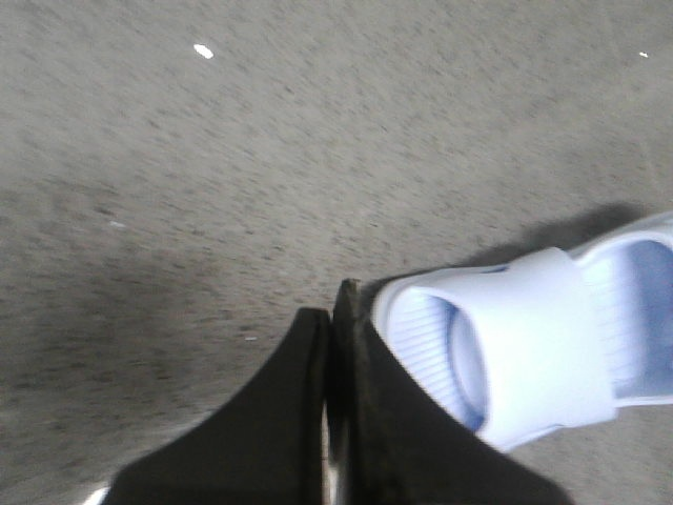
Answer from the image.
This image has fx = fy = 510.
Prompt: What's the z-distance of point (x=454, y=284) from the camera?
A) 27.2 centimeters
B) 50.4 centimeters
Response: A) 27.2 centimeters

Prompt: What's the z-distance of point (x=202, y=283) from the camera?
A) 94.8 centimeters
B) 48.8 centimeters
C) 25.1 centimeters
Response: C) 25.1 centimeters

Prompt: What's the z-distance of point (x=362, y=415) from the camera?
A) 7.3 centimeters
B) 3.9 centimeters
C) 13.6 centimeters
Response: A) 7.3 centimeters

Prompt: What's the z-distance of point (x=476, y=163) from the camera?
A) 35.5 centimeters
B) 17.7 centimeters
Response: A) 35.5 centimeters

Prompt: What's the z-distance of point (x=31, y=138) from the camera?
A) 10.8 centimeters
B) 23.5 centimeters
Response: B) 23.5 centimeters

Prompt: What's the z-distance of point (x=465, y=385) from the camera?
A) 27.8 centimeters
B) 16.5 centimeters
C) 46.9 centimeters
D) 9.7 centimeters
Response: A) 27.8 centimeters

